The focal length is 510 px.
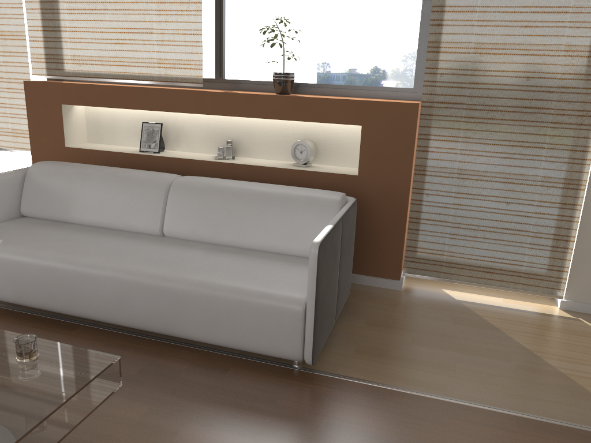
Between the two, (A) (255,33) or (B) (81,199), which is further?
(A) (255,33)

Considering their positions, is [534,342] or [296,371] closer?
[296,371]

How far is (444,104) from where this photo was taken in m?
3.07

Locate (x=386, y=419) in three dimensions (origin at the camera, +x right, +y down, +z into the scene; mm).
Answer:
(373, 814, 2102)

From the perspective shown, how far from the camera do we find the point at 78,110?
3.97 metres

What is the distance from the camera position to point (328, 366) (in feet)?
8.07

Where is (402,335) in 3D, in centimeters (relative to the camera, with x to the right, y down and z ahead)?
(58, 62, 278)

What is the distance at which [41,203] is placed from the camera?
329 cm

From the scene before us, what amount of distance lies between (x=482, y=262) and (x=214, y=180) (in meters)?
1.75

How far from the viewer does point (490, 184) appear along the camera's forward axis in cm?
312

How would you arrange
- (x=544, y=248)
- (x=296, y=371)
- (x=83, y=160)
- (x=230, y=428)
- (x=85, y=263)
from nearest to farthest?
(x=230, y=428) → (x=296, y=371) → (x=85, y=263) → (x=544, y=248) → (x=83, y=160)

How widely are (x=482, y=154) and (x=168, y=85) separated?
2.28 m

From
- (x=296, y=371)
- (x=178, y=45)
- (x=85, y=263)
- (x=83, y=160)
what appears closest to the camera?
(x=296, y=371)

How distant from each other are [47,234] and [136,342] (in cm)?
93

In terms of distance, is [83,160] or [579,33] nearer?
[579,33]

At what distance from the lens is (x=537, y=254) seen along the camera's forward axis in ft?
10.3

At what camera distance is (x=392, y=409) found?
216 centimetres

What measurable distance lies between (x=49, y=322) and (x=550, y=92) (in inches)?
120

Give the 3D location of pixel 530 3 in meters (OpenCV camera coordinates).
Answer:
(1.29, -1.19, 2.81)

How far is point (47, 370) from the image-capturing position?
71.7 inches

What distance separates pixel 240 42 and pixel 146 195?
1328 mm

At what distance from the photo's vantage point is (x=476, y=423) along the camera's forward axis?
2104 mm

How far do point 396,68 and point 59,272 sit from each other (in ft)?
7.79
